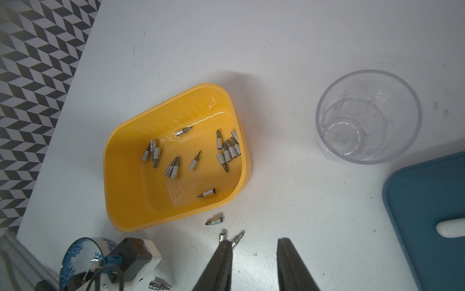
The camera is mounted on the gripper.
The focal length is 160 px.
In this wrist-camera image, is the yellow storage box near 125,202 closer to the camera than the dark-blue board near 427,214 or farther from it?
farther
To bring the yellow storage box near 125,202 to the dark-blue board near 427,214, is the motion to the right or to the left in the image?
right
